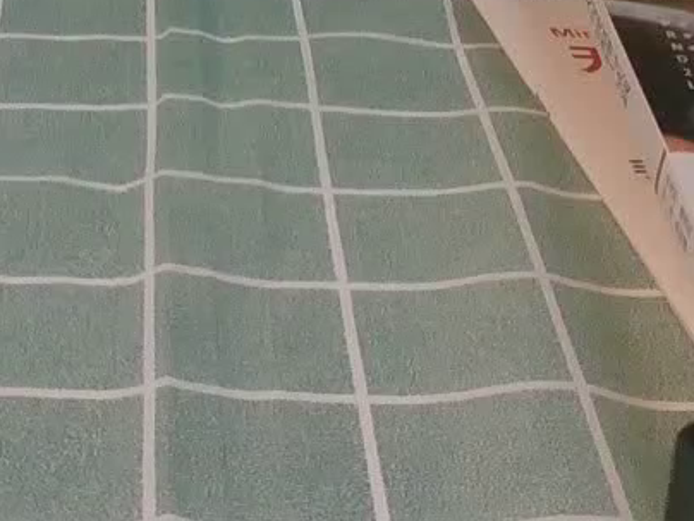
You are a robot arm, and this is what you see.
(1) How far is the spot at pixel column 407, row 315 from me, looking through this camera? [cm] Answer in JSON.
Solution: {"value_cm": 37.8}
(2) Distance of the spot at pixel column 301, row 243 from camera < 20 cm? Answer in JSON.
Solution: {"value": false}
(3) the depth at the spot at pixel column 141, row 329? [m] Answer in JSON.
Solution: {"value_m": 0.365}
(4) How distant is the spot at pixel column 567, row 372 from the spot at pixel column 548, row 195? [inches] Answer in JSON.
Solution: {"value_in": 2.8}
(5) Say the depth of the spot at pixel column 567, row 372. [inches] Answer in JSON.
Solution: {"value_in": 14.5}
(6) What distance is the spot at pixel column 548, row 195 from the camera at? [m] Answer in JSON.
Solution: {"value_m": 0.425}
